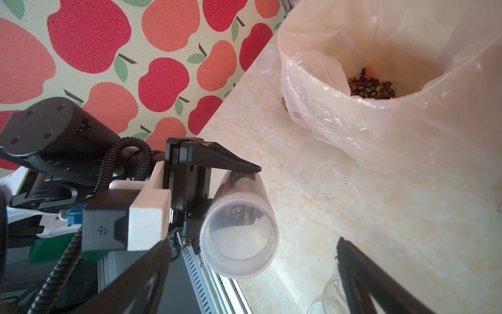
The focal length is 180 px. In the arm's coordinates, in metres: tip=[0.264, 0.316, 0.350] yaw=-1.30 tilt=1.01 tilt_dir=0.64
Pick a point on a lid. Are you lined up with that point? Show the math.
Lid: at (238, 245)
Spot straight below the gripper: (277, 249)
Gap right in the image: about -0.027 m
Gap up in the image: about 0.002 m
Image right, in the arm's axes = (cos(yaw), sin(yaw)) = (cos(-1.30), sin(-1.30)) = (0.267, -0.964)
Image up, in the arm's axes = (-sin(yaw), cos(yaw)) = (0.964, 0.267)
Move = gap right * image right + gap up * image up = -0.027 * (0.267, -0.964) + 0.002 * (0.964, 0.267) = (-0.005, 0.027) m
New position = tip + move = (0.264, 0.316) + (-0.005, 0.027) = (0.259, 0.343) m
Distance to move = sqrt((-0.005)^2 + 0.027^2) = 0.027 m
Lined up (within 0.02 m)? 0.027 >= 0.02, so no
